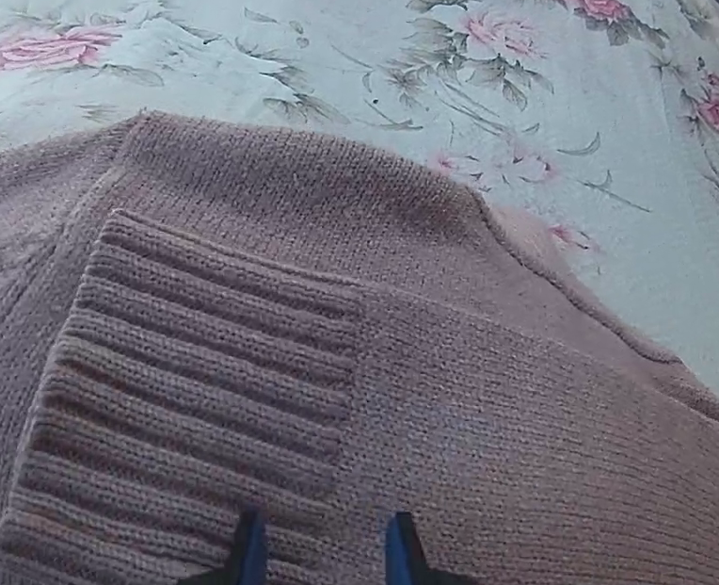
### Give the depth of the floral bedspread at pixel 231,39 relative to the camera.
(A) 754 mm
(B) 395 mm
B

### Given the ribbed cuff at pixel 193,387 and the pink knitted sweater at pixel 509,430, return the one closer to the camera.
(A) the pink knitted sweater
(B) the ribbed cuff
B

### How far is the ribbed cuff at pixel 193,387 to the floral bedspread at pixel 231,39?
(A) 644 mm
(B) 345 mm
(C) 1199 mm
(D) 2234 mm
B

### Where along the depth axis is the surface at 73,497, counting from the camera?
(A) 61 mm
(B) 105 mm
B

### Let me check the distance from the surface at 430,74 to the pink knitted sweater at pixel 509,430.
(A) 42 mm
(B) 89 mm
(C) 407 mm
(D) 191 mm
C

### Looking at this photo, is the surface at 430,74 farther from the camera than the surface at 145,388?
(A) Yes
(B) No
A

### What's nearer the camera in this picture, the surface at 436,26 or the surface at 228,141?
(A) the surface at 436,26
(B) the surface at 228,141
B

